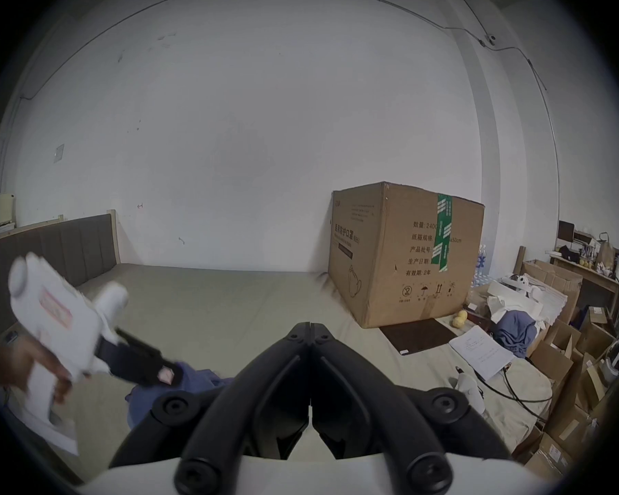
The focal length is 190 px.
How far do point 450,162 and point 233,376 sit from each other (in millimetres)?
1804

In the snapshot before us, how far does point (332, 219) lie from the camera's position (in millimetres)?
1123

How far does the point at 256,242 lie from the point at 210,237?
0.925 feet

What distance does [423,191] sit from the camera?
0.55m

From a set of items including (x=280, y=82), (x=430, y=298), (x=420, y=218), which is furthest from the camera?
(x=280, y=82)

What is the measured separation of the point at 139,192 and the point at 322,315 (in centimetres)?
133.3

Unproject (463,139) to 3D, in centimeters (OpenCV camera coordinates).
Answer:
(130.7, -90.8, 114.3)

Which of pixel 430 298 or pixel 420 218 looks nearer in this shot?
pixel 420 218

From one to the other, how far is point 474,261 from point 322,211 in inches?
33.65

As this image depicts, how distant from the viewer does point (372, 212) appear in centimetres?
61.0

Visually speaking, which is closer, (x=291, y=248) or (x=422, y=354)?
(x=422, y=354)

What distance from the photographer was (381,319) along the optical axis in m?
0.64

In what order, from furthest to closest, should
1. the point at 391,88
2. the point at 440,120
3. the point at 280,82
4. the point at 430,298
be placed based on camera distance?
the point at 440,120, the point at 391,88, the point at 280,82, the point at 430,298

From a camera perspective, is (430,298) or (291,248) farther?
(291,248)

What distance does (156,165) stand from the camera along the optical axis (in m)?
0.91

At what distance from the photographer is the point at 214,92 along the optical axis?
34.05 inches

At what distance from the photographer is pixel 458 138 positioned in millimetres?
1136

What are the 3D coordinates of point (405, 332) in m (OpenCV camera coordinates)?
(0.339, 0.299, 0.594)

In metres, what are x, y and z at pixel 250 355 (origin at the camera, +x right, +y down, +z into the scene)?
(-0.160, 0.293, 0.462)

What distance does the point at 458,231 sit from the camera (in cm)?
60.2

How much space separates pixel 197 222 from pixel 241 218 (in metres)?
0.28

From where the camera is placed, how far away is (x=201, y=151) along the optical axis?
0.95 meters

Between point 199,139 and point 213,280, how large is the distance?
82.9 centimetres
